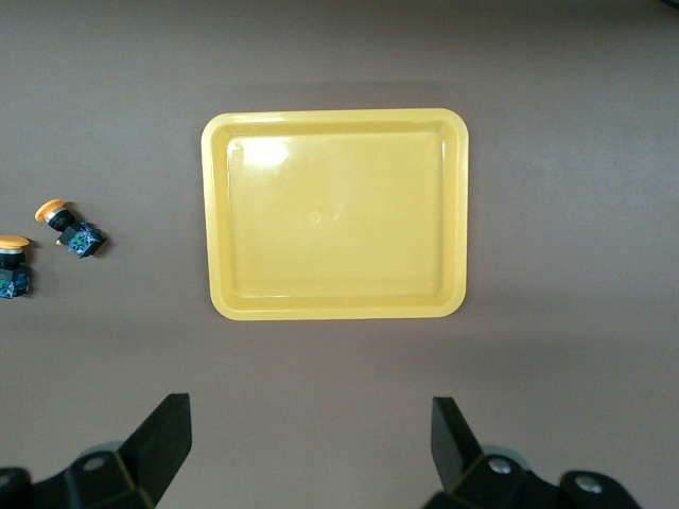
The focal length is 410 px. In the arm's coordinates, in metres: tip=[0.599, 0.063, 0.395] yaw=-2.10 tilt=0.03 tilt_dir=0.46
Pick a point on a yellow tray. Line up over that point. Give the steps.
Yellow tray: pixel (335, 209)
Going straight down, the gripper lands at: (339, 271)
Error right in the image ≈ -0.002 m
Error up in the image ≈ 0.083 m
Image right, in the arm's axes = (cos(yaw), sin(yaw)) = (cos(-2.10), sin(-2.10)) = (-0.505, -0.863)
Image up, in the arm's axes = (-sin(yaw), cos(yaw)) = (0.863, -0.505)
Move = error right · image right + error up · image up = -0.002 · (-0.505, -0.863) + 0.083 · (0.863, -0.505) = (0.073, -0.040) m
Target = tip + move = (0.599, 0.063) + (0.073, -0.040) = (0.672, 0.023) m
Distance to move = √(0.073² + (-0.040)²) = 0.083 m
Lined up to begin with (within 0.02 m)? 0.083 ≥ 0.02, so no
